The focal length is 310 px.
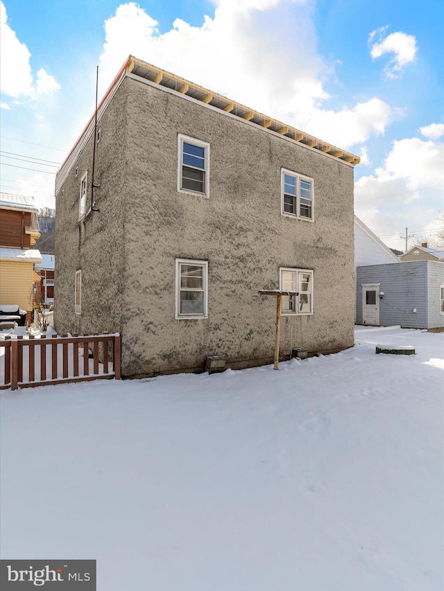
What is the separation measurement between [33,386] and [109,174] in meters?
5.30

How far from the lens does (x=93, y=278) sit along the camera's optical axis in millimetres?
8898

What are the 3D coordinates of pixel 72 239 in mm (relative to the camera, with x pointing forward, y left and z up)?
(11609, 5623, 2113)

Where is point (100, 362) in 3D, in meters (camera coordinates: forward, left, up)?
(8.00, 3.16, -1.73)

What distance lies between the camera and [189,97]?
7.95 metres

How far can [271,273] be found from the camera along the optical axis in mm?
9422

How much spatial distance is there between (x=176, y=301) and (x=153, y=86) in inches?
204

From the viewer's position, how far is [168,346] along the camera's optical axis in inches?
293

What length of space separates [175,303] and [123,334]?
143 centimetres

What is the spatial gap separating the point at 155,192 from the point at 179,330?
3.37 m

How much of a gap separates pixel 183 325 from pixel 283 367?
3171mm

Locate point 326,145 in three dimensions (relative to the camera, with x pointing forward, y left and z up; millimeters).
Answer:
(10789, -3649, 5237)

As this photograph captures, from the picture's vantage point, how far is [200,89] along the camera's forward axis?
25.7 feet

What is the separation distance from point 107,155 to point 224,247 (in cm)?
389

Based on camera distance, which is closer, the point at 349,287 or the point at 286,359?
the point at 286,359

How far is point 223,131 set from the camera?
8531 mm

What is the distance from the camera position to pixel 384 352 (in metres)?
10.6

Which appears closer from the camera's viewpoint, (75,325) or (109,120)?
(109,120)

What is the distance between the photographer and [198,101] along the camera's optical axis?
809 cm

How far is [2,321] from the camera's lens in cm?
1656

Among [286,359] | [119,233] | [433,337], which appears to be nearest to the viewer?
[119,233]

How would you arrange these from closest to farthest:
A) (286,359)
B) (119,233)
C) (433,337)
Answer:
(119,233), (286,359), (433,337)

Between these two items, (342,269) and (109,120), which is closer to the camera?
(109,120)
